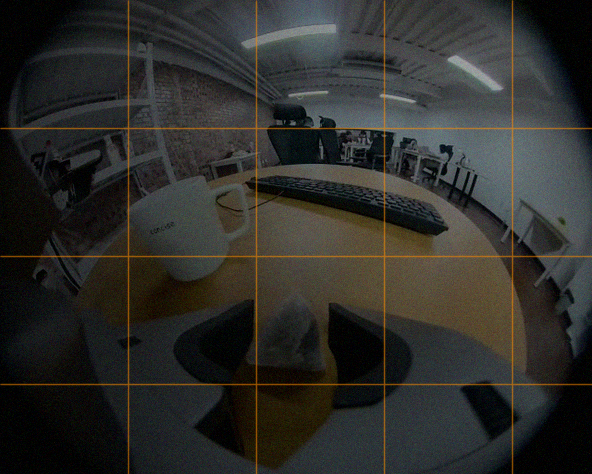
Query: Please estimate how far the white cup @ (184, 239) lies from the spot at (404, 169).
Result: My estimate is 4.72 metres.
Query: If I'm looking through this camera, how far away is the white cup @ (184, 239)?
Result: The white cup @ (184, 239) sits about 0.11 metres away.
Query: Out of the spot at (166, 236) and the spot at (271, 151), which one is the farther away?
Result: I'd go with the spot at (271, 151).
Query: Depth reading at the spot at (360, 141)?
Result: It's roughly 2.99 metres from the lens.
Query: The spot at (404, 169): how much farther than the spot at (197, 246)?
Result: Close to 3.01 metres.
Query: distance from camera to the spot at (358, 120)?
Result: Its depth is about 3.23 metres.
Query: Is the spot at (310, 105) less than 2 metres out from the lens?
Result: nope
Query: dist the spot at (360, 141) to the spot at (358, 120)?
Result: approx 1.01 metres
